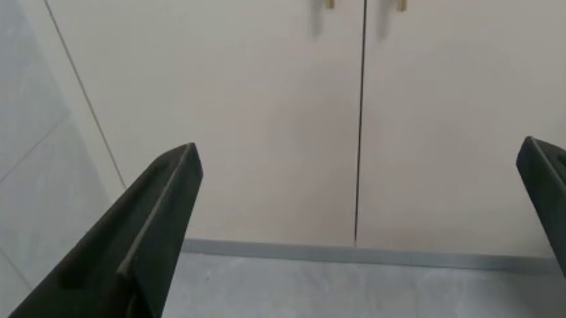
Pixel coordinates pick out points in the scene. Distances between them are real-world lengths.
> How far is the spot at (462, 139) away from the spot at (323, 223)?
Approx. 28.2 cm
> Does the camera see the spot at (323, 223) from a shorter distance than the spot at (496, 19)? Return a boolean.
False
> The spot at (462, 139) and the spot at (348, 226): which one is nearer to the camera?
The spot at (462, 139)
> What's the straight distance from the spot at (21, 103) over to the spot at (389, 250)?
Approx. 61.1 cm
> If I'm looking through this camera, how far away is the spot at (135, 114)?
Approx. 65.8 cm
> Measure the straight-line distance from the spot at (496, 19) to the spot at (348, 226).
Approx. 40.9 cm
> what is distance of the spot at (21, 103) to the camera
Approx. 58.7 cm
